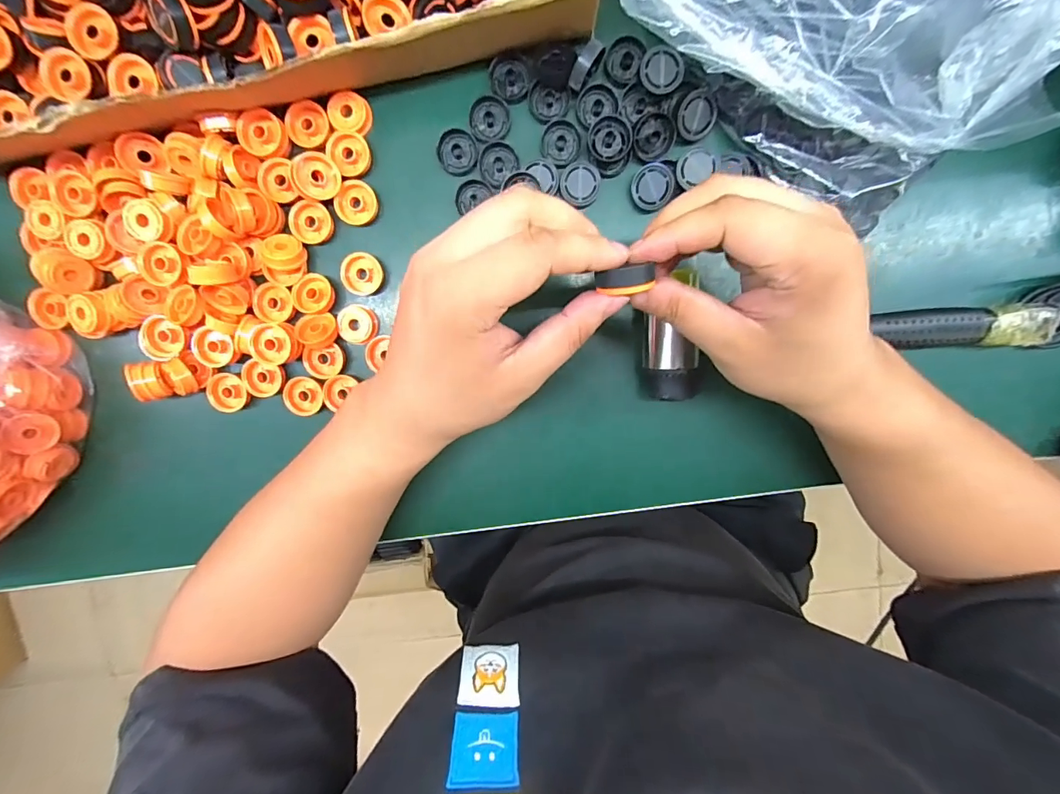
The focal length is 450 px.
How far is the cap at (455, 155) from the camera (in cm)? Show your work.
Edges: (457, 128), (457, 176)
True span ≈ 3.0 cm
Span in the image = 176 - 128 = 48 px
Distance from the camera = focal length × true span / span in the image = 450 × 3.0 / 48 = 28.1 cm
